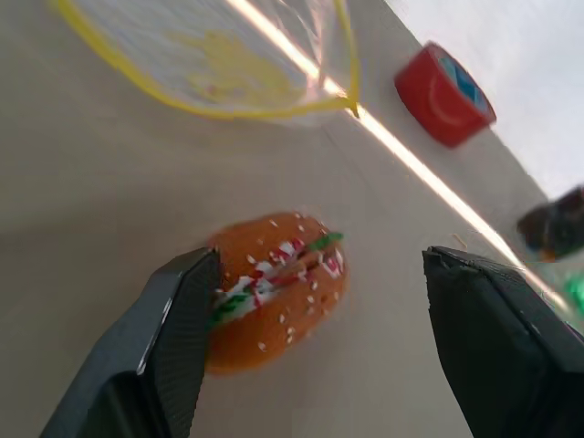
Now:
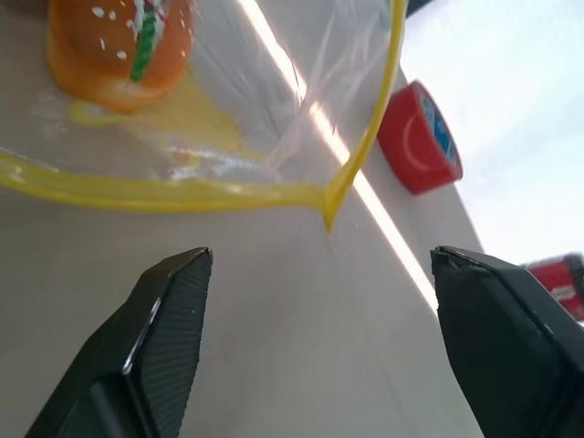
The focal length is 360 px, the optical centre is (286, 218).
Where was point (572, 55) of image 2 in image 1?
out of view
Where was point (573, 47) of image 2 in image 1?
out of view
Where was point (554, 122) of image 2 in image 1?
out of view
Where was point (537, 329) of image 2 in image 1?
on the gripper
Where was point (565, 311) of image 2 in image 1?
on the gripper
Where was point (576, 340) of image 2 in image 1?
on the gripper
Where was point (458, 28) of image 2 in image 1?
out of view
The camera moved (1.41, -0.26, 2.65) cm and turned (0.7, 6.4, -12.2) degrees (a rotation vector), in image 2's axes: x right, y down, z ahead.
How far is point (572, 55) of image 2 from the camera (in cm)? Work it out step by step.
Same point in image 1: out of view, so can't triangulate
Estimated depth ≈ 58.2 cm
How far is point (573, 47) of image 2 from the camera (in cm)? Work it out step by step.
Same point in image 1: out of view, so can't triangulate
Estimated depth ≈ 58.0 cm
